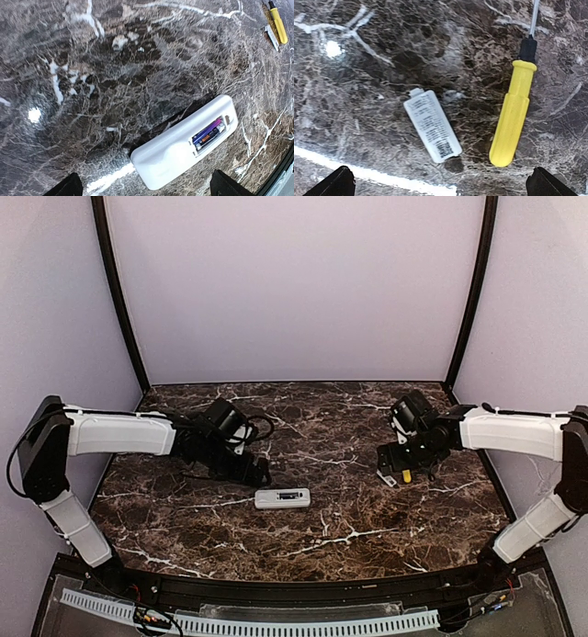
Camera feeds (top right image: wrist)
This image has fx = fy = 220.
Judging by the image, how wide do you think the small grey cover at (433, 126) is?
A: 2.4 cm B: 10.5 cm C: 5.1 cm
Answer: A
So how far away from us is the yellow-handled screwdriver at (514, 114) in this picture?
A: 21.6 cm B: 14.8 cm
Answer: B
